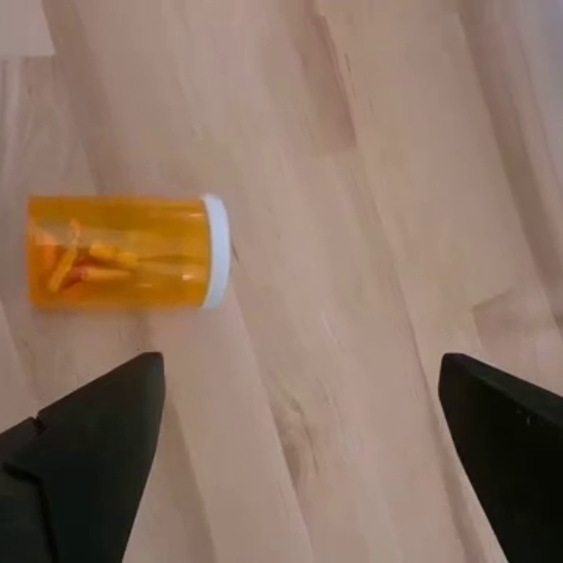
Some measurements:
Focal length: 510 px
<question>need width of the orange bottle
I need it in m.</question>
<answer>0.040 m</answer>
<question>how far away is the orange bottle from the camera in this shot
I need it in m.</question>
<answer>0.182 m</answer>
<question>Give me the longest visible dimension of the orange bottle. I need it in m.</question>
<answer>0.069 m</answer>
